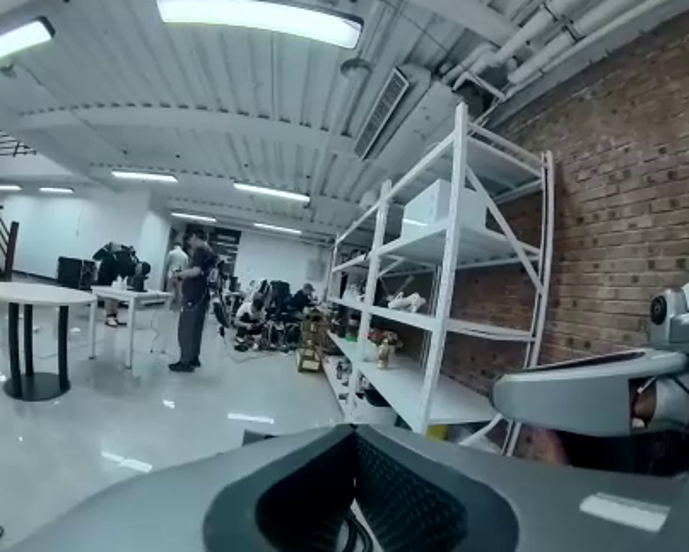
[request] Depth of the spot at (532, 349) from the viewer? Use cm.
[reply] The estimated depth of the spot at (532, 349) from the camera is 103.9 centimetres.
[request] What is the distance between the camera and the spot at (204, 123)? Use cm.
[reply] Along the camera's viewing axis, the spot at (204, 123) is 252.1 centimetres out.
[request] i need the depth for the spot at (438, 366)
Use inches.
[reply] The range from the camera to the spot at (438, 366) is 35.6 inches.
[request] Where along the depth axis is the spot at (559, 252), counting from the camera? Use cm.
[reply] The spot at (559, 252) lies at roughly 108.0 centimetres from the camera.
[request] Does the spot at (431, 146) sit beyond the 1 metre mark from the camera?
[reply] yes
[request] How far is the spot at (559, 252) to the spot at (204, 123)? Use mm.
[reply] Measured point to point, the spot at (559, 252) and the spot at (204, 123) are 3396 millimetres apart.
